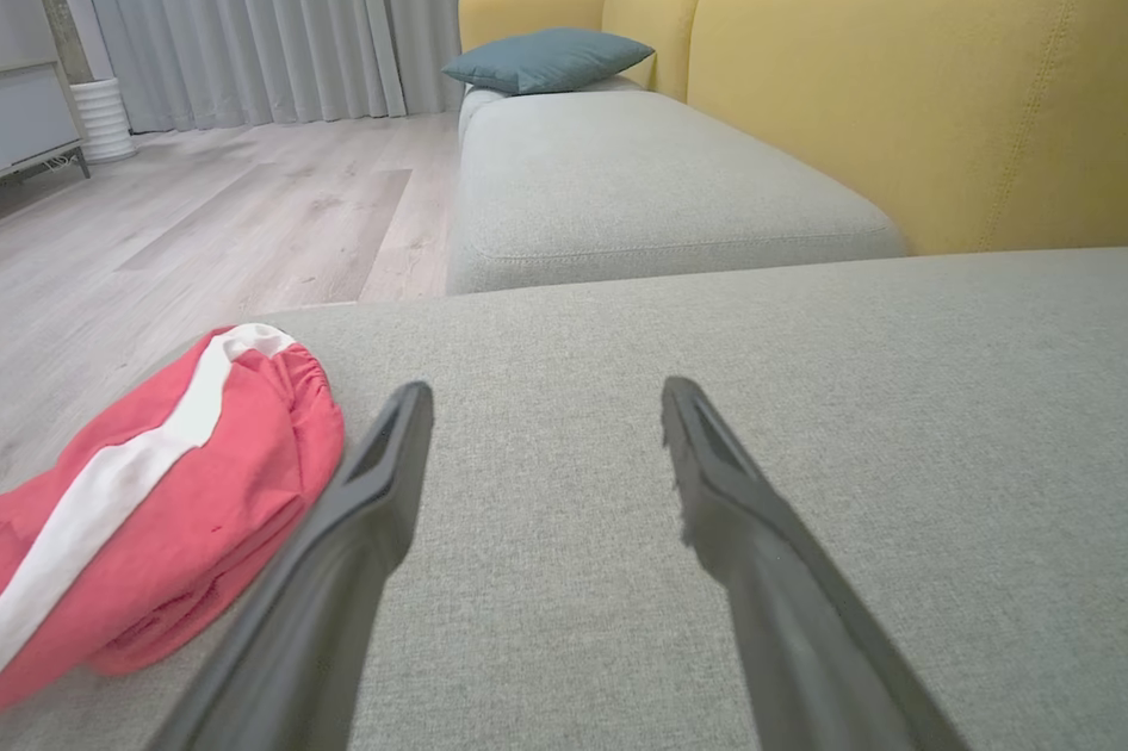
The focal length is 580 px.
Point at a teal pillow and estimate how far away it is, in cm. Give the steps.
Location: (562, 57)
Opposite edges: (443, 68), (652, 53)
Span in pixels = √((652 - 443)² + (68 - 53)²) = 210 px
Real span ≈ 64.3 cm
Distance = focal length · real span / span in pixels = 580 · 64.3 / 210 = 177.6 cm
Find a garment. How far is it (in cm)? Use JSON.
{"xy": [80, 570], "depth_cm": 19.9}
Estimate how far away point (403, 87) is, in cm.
350.3
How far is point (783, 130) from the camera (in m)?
1.049
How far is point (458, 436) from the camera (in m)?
0.318
